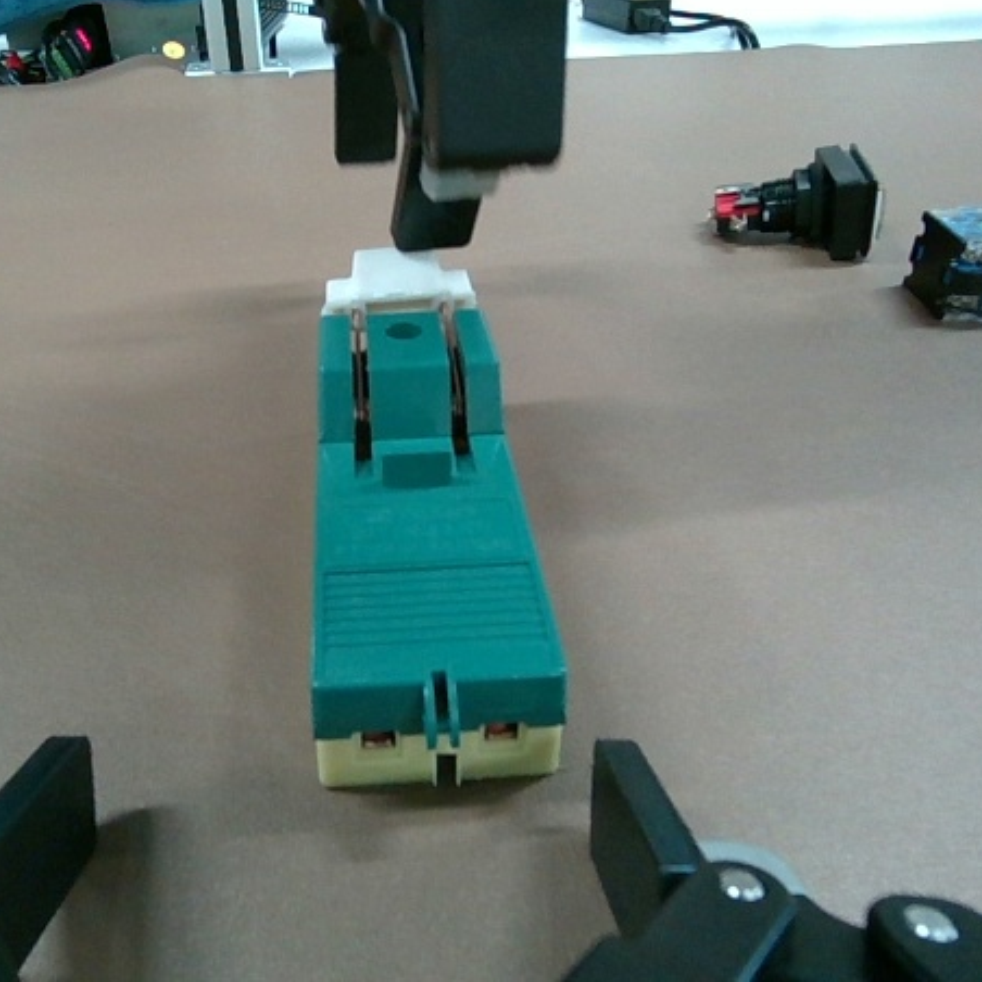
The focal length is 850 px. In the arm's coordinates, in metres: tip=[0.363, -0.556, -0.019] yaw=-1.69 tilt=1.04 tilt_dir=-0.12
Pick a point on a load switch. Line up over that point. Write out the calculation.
Load switch: pixel (429, 529)
Going straight down, the gripper lands at: (340, 788)
Offset right in the image ≈ 0.020 m
Offset up in the image ≈ 0.031 m
Image right, in the arm's axes = (cos(yaw), sin(yaw)) = (cos(-1.69), sin(-1.69)) = (-0.119, -0.993)
Image up, in the arm's axes = (-sin(yaw), cos(yaw)) = (0.993, -0.119)
Move = offset right · image right + offset up · image up = 0.020 · (-0.119, -0.993) + 0.031 · (0.993, -0.119) = (0.028, -0.024) m
New position = tip + move = (0.363, -0.556) + (0.028, -0.024) = (0.391, -0.580) m
Distance to move = √(0.028² + (-0.024)²) = 0.037 m
Lined up before the move (within 0.02 m)? 0.037 ≥ 0.02, so no
